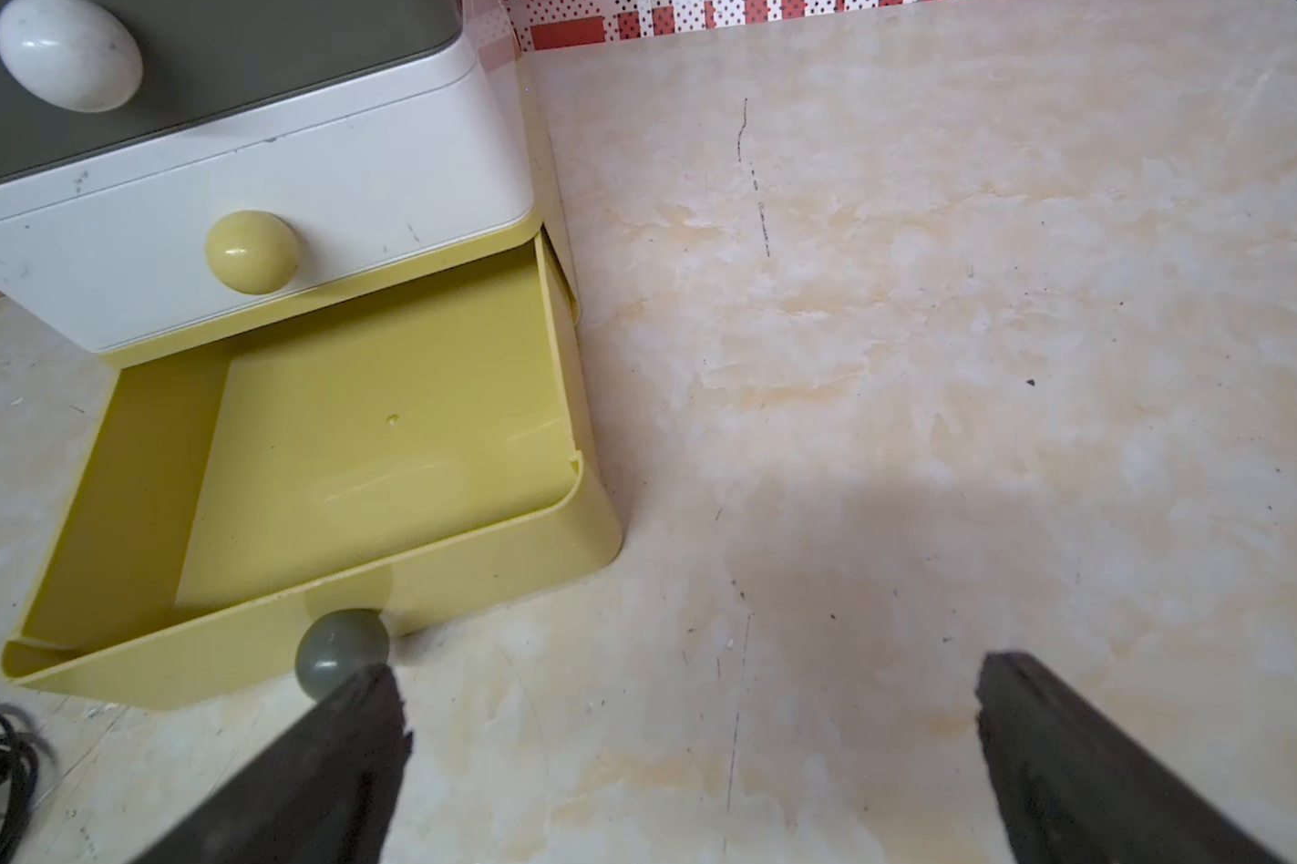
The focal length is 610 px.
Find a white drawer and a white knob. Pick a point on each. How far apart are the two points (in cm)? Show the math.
White drawer: pixel (386, 182), depth ≈ 23.5 cm
White knob: pixel (65, 46), depth ≈ 16.4 cm
Gap in the image plane ≈ 5.4 cm
Depth gap = 23.5 - 16.4 = 7.1 cm
Straight-line distance = √(gap in the image plane² + depth gap²) = √(5.4² + 7.1²) = 8.9 cm
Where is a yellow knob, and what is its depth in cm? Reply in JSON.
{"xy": [252, 243], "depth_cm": 22.0}
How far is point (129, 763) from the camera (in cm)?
23.7
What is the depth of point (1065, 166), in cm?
34.6
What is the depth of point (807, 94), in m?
0.42
